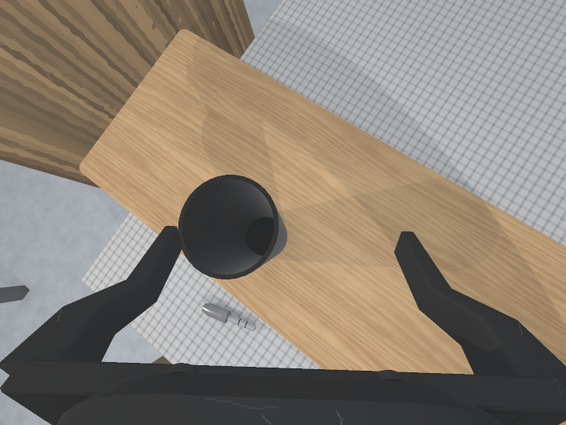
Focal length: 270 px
the cup @ 230,227 depth ... 242 millimeters
the point at 465,49–the point at 424,165 distance ... 134 millimeters
estimated depth of the point at 465,49 ... 280 millimeters
depth to the plug @ 226,315 ... 264 millimeters
the point at 424,165 depth from viewpoint ... 268 millimeters
shallower of the point at 31,218 and the point at 457,75 ... the point at 457,75
